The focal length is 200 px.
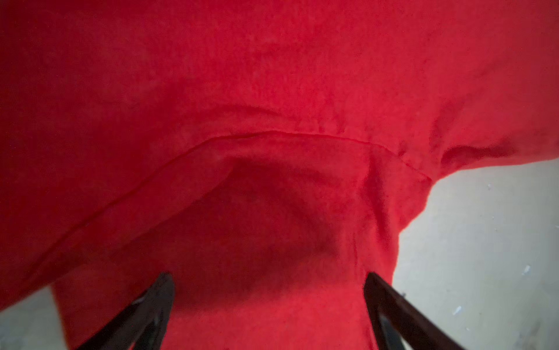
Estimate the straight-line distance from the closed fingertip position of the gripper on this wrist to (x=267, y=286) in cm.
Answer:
1.5

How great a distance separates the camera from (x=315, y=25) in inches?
3.65

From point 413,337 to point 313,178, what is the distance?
0.219 feet

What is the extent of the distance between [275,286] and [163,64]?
115mm

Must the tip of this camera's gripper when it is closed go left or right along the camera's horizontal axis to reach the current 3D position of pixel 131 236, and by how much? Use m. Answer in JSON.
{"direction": "left", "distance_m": 0.062}

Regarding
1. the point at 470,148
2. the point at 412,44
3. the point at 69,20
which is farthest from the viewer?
the point at 470,148

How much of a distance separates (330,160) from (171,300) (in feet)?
0.33

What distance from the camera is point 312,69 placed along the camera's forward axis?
3.74 inches

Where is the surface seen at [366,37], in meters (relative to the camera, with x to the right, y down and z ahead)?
(0.051, -0.063, 0.100)

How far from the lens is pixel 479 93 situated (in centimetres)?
12.1

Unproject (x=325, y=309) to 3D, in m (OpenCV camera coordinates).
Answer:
(0.035, 0.080, 0.120)

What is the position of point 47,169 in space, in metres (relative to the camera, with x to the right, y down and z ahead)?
(-0.089, 0.000, 0.079)

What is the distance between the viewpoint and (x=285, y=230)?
0.11m

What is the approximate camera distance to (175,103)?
87mm

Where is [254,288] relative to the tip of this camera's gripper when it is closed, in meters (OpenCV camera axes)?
(-0.007, 0.009, 0.010)

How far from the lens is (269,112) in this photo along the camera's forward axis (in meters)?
0.10

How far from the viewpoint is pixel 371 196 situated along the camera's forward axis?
116 millimetres

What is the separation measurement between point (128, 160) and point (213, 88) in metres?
0.05

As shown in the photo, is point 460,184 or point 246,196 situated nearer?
point 246,196

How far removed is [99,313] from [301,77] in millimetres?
140

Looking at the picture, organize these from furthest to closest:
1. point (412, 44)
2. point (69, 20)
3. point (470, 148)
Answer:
point (470, 148)
point (412, 44)
point (69, 20)

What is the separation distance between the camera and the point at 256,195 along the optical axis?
4.01 inches

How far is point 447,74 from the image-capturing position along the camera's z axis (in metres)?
0.12

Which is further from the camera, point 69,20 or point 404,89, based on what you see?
point 404,89

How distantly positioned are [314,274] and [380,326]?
1.45 inches

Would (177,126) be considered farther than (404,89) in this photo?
No

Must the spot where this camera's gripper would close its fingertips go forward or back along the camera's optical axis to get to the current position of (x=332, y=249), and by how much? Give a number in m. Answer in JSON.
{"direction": "forward", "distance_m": 0.018}
